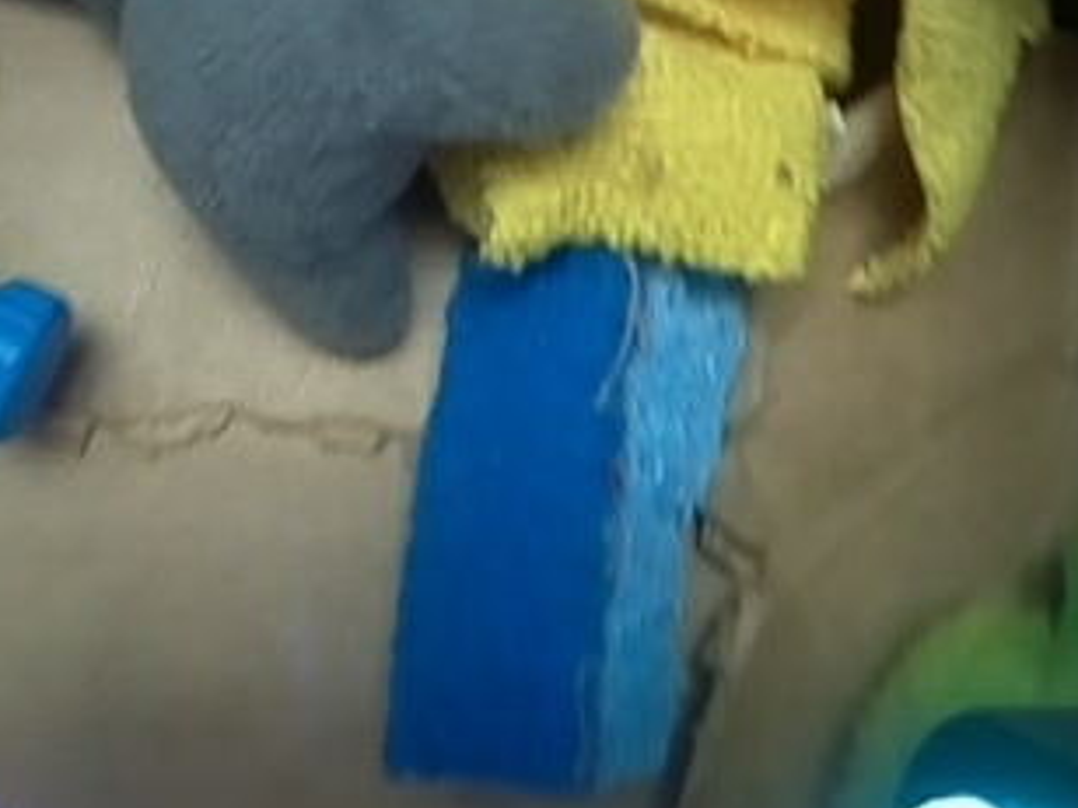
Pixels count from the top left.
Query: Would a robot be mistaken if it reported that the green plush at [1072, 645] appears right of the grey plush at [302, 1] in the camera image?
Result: No
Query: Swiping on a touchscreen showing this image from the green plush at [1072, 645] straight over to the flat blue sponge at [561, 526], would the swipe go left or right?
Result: Left
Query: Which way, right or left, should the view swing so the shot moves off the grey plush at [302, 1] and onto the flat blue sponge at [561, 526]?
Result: Right
